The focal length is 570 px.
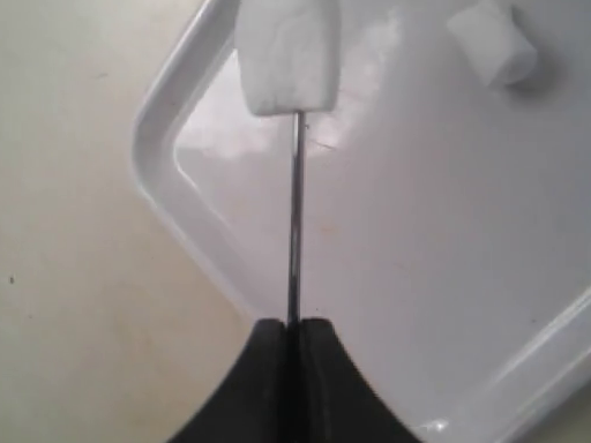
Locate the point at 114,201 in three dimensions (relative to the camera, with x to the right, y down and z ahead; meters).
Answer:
(-0.087, -0.010, 0.274)

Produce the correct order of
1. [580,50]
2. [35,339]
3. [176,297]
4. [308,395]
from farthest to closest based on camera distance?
[35,339] > [176,297] > [580,50] > [308,395]

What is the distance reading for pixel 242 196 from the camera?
238mm

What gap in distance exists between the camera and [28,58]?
11.84 inches

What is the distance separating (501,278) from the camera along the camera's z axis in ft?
0.625

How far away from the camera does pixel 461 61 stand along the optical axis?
194 millimetres

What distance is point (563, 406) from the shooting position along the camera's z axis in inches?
7.20

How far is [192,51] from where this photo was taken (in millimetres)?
240

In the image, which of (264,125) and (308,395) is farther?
(264,125)

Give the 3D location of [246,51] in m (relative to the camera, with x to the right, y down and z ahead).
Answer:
(-0.009, -0.031, 0.102)

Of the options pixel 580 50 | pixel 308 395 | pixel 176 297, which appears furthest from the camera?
pixel 176 297

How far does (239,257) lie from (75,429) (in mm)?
135

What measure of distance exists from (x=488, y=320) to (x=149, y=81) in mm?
178

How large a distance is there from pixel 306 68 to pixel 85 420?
0.250 metres

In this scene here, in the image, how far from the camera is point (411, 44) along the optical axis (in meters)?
0.202

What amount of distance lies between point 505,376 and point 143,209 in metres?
0.168

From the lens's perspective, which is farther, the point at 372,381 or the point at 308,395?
the point at 372,381

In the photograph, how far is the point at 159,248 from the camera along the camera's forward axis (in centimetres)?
26.1

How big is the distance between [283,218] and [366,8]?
8.6 cm

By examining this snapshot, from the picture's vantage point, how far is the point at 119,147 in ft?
0.889

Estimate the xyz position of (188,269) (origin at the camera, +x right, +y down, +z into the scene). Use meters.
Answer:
(-0.047, 0.021, 0.253)

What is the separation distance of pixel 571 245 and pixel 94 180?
212mm

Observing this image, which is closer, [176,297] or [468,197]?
[468,197]
